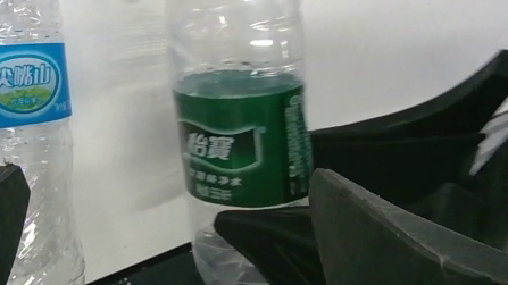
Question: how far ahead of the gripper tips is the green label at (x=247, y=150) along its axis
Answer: 5.0 centimetres

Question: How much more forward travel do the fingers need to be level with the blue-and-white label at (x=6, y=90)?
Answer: 7.4 centimetres

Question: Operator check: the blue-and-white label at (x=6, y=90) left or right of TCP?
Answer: left

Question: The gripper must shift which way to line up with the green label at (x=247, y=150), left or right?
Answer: right

